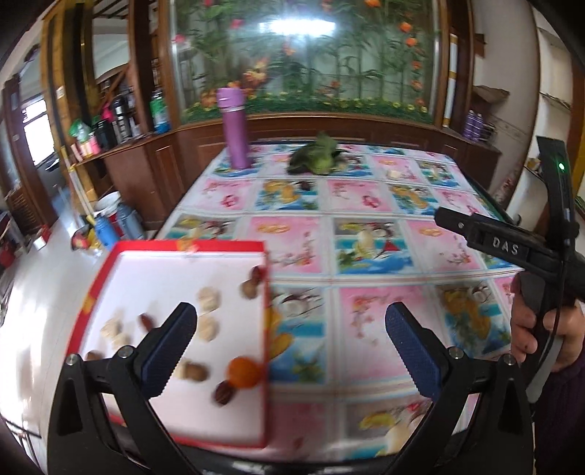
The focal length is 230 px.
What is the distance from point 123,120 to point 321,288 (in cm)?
185.5

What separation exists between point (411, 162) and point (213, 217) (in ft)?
1.865

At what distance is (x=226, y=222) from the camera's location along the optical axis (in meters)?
0.399

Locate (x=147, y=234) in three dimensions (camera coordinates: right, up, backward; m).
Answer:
(-1.129, 0.047, -1.521)

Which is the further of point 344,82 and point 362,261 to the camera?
point 344,82

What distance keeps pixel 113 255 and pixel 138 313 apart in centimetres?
12.6

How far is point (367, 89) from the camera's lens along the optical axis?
3.754 feet

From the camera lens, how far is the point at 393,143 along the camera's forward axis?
127.8 cm

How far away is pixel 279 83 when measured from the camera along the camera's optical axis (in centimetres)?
114.5

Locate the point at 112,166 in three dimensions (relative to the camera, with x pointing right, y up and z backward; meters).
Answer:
(-1.285, 0.536, -1.188)

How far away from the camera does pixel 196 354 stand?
210 millimetres

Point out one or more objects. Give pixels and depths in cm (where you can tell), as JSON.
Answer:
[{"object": "orange", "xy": [243, 372], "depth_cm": 17.7}, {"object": "red-edged tray", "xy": [261, 330]}]

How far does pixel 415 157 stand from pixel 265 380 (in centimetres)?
70.6

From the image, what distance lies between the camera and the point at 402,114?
119.6 centimetres

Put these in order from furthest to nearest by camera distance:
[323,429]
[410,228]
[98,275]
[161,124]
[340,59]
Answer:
[161,124]
[340,59]
[410,228]
[98,275]
[323,429]

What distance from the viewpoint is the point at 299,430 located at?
0.156 meters

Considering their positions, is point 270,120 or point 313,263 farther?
point 270,120

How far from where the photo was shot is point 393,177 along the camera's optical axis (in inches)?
20.40
